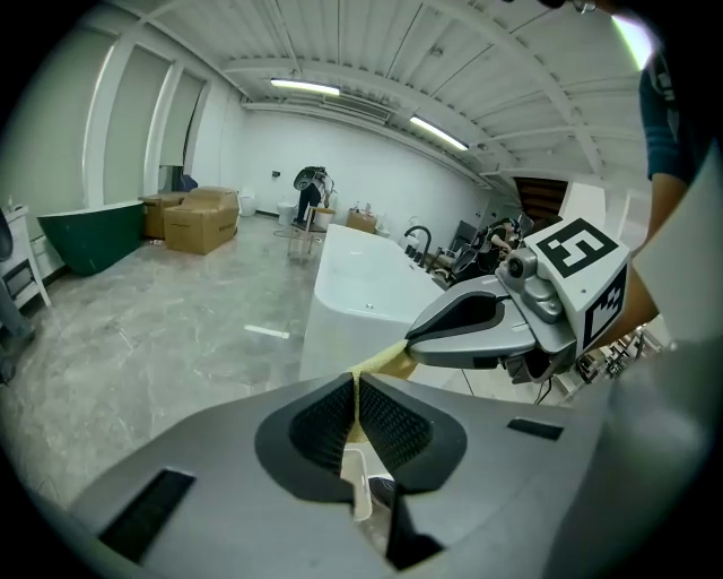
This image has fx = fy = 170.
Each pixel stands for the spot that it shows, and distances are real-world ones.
Going straight from point (389, 279) to point (376, 178) covers 3.41 m.
Point (389, 279) appears at a camera distance of 1.55 m.
Measured from the camera, point (455, 175) is 3.87 m away.
